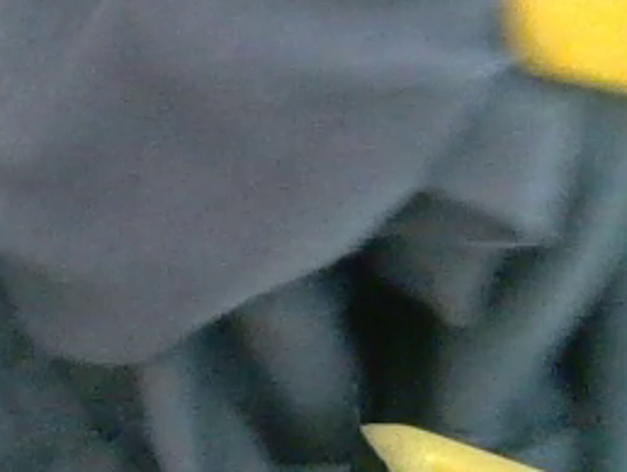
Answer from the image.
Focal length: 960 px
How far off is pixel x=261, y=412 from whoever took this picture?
about 16.5 centimetres
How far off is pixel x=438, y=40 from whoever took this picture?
about 11.9 centimetres
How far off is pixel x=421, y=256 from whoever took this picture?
about 14.1 centimetres
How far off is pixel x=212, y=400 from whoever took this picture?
about 15.9 centimetres
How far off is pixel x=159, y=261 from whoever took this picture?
about 14.6 centimetres
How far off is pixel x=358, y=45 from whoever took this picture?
about 12.0 centimetres
